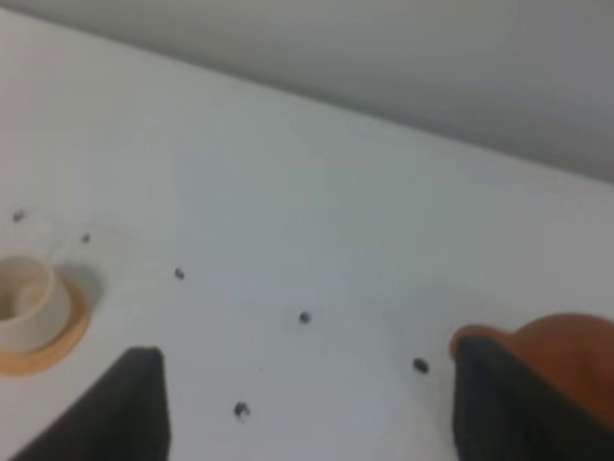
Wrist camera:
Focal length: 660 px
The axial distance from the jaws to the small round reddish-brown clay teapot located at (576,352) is 17.4 centimeters.
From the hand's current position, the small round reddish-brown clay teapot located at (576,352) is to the right.
